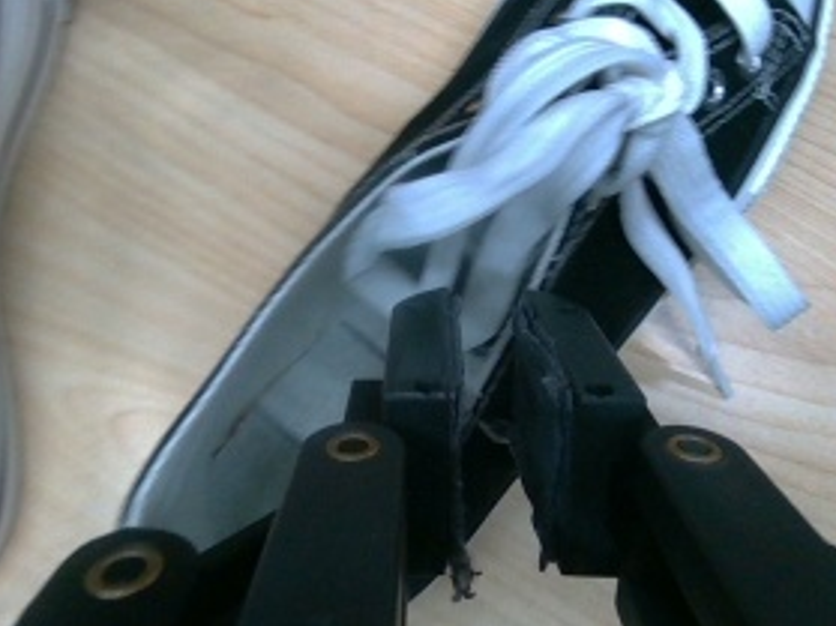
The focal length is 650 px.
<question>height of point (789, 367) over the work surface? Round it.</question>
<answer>about 0 cm</answer>
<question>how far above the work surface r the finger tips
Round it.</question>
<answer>about 7 cm</answer>
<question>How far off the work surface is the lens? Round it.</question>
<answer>about 18 cm</answer>
